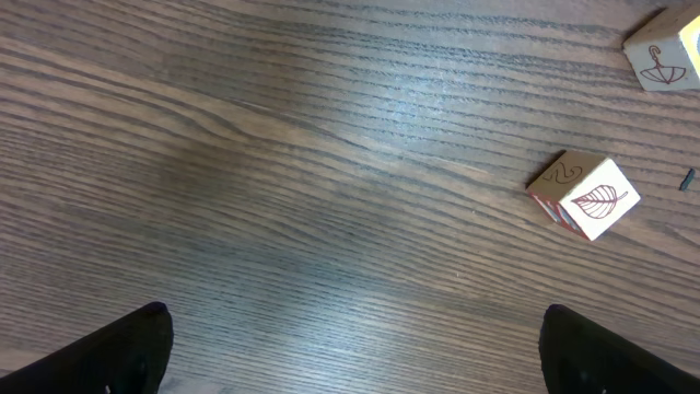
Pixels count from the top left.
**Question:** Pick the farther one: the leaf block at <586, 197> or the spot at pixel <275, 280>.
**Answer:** The spot at pixel <275, 280> is more distant.

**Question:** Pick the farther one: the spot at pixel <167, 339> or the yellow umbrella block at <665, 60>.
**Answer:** The yellow umbrella block at <665, 60> is more distant.

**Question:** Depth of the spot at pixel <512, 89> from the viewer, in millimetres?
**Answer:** Close to 181 mm.

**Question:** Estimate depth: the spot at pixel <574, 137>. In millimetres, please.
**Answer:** It's roughly 189 mm from the lens.

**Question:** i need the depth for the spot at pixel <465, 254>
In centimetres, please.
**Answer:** The spot at pixel <465, 254> sits about 20.1 cm away.

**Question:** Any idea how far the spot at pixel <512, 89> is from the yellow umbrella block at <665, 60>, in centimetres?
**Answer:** About 6.6 cm apart.

